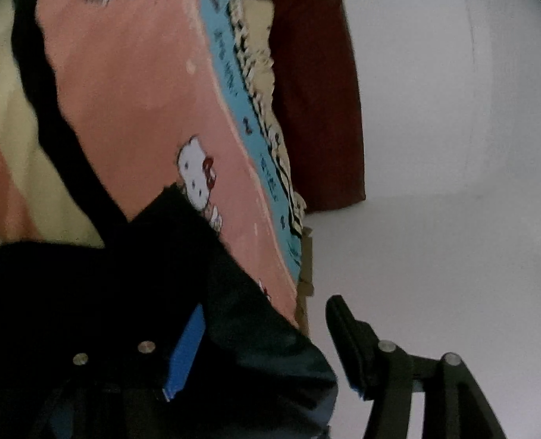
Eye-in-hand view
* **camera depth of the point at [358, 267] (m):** 1.38
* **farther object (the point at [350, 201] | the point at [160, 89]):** point at [350, 201]
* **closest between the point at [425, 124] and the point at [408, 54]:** point at [408, 54]
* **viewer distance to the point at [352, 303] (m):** 1.21
